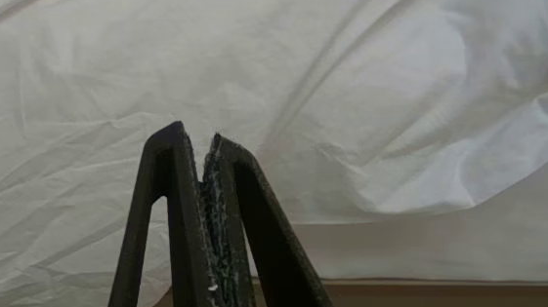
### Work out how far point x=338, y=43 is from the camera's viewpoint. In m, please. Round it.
around 0.48m

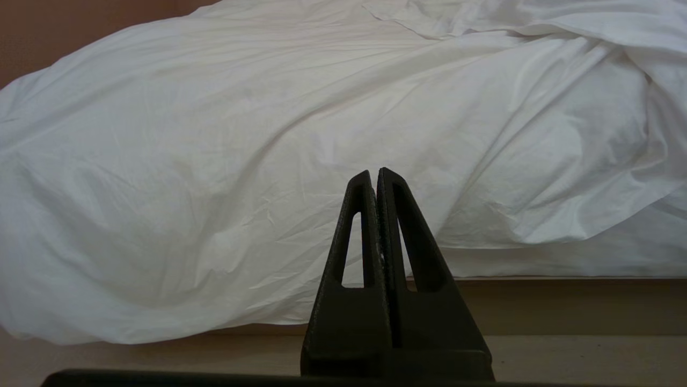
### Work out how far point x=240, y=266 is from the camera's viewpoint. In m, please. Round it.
around 0.46m

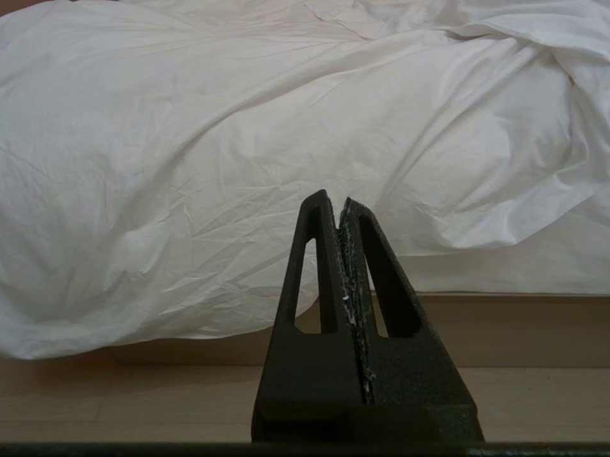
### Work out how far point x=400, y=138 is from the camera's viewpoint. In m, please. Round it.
around 0.45m

